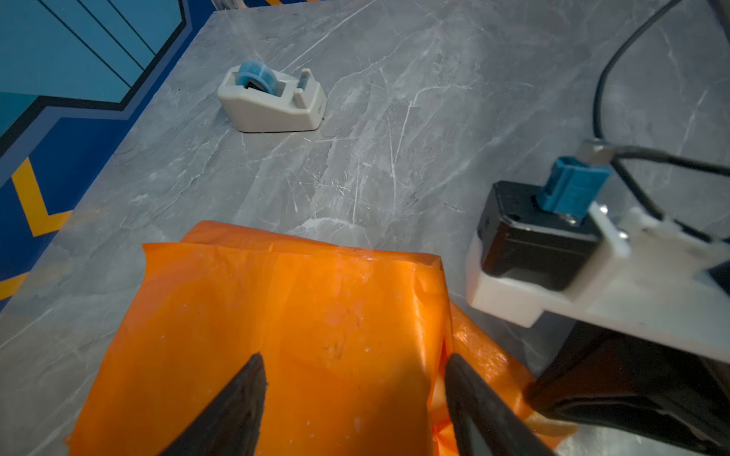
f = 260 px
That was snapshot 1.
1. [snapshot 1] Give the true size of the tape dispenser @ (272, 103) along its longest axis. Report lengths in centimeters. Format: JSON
{"result_cm": 12.2}
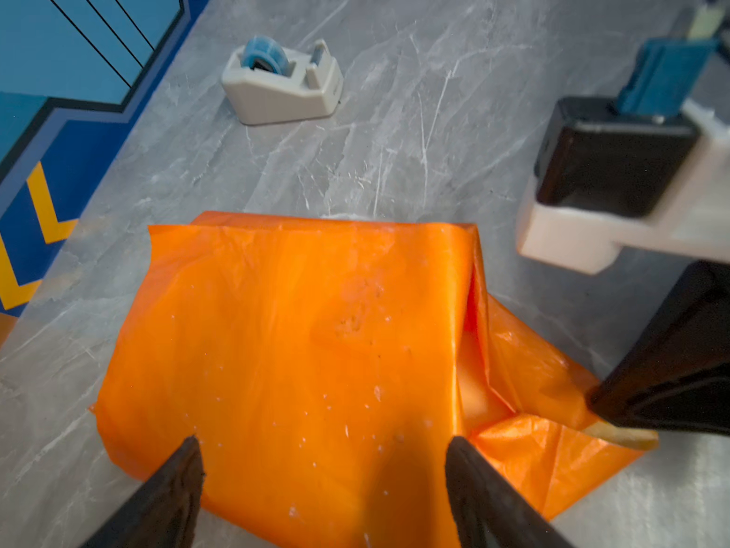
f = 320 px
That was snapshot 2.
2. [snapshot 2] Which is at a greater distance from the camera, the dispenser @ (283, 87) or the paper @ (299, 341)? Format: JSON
{"result": "dispenser"}
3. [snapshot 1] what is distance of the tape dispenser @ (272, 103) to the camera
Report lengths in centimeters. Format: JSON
{"result_cm": 28.8}
